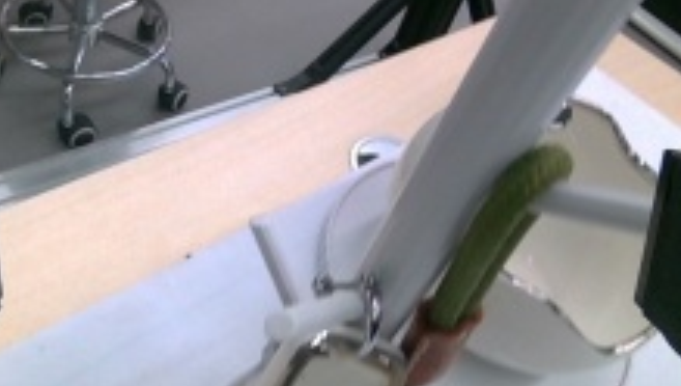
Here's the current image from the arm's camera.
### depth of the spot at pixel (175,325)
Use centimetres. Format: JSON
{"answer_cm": 31.5}

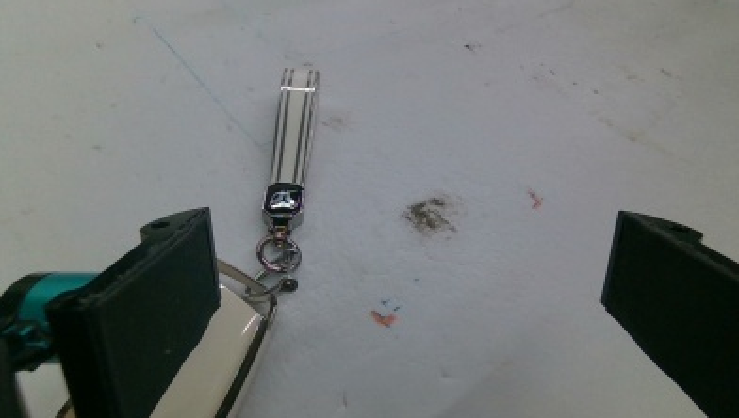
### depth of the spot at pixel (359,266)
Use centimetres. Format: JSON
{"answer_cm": 16.4}

